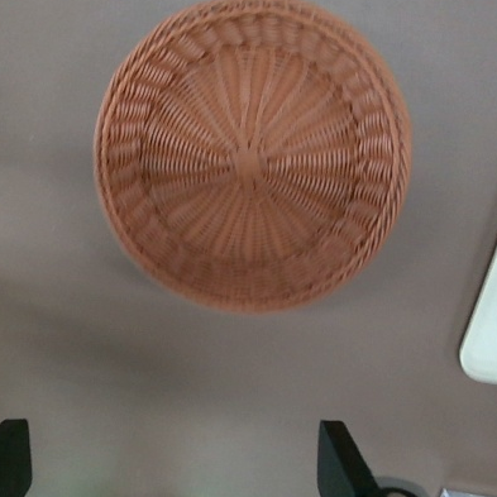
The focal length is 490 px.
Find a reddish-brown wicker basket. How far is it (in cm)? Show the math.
Location: (254, 125)
Opposite edges: (95, 153), (409, 153)
Apparent size = 409 - 95 = 314 px
Real size: about 28.8 cm
Distance = focal length * real size / apparent size = 490 * 28.8 / 314 = 44.9 cm
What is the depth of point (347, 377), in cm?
58.6
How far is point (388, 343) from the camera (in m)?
0.565
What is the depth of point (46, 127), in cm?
51.3
